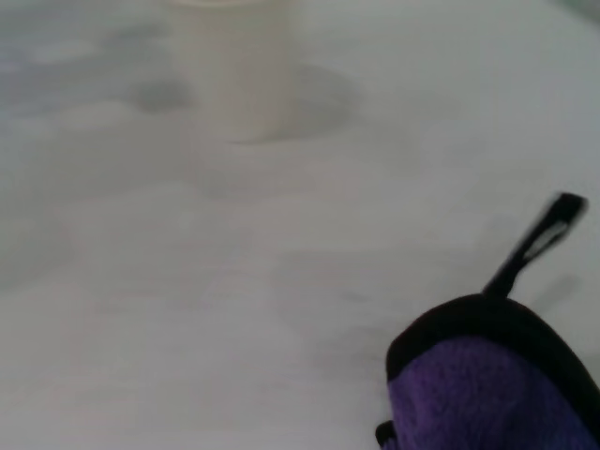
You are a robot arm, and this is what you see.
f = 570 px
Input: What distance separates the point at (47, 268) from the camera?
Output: 289 millimeters
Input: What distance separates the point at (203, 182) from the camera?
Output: 321 millimeters
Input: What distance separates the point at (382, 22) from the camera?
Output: 419 millimeters
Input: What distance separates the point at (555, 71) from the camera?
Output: 372 millimeters
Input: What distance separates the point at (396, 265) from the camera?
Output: 278 millimeters
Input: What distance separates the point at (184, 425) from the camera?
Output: 238 millimeters
